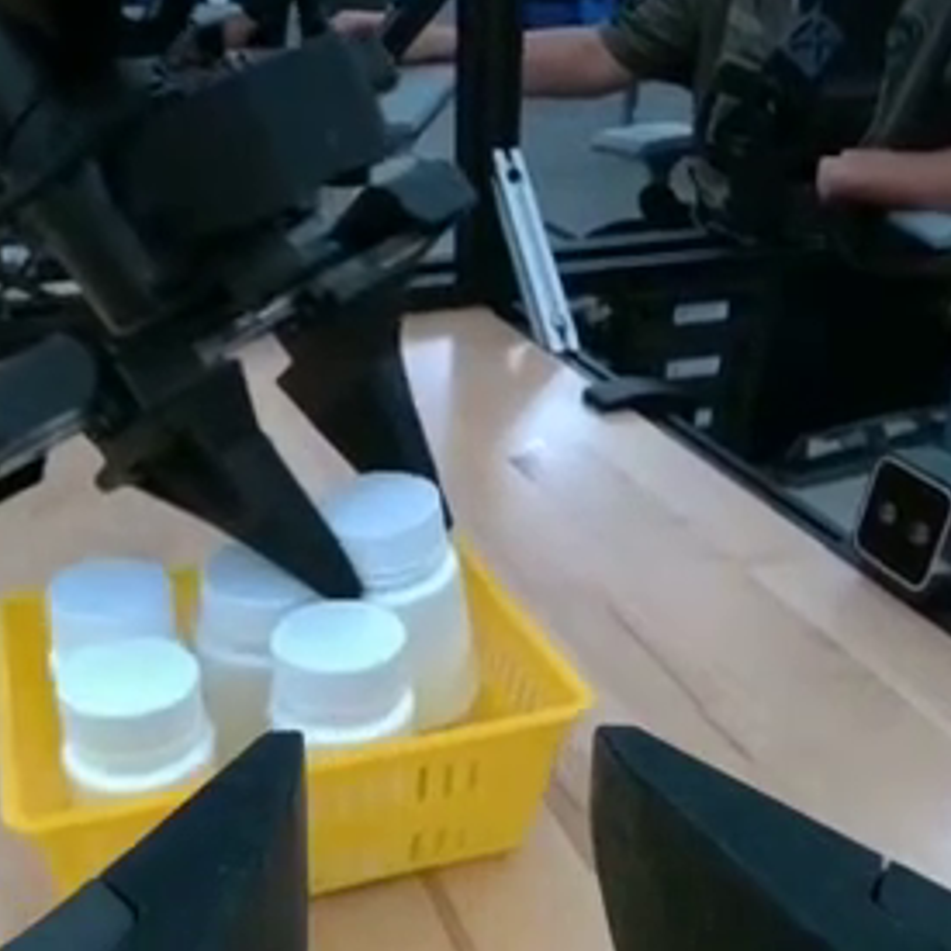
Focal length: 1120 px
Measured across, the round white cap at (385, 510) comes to 32 mm.
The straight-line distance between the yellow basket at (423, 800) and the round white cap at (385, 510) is 80 mm.
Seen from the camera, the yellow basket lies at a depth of 286 mm.
